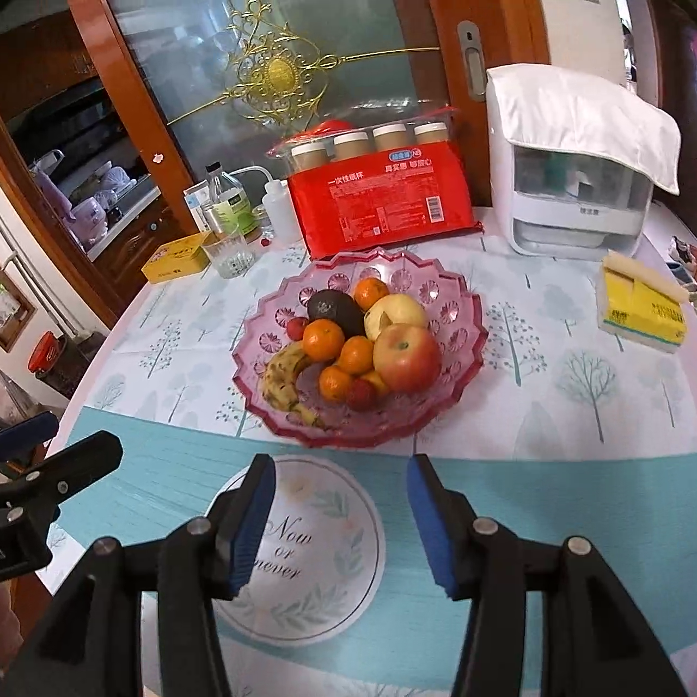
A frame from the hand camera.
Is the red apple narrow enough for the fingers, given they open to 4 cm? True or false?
False.
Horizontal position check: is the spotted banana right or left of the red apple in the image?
left
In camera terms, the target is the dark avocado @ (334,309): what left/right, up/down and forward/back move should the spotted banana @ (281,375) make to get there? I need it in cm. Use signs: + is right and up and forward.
5.3, 7.8, 5.2
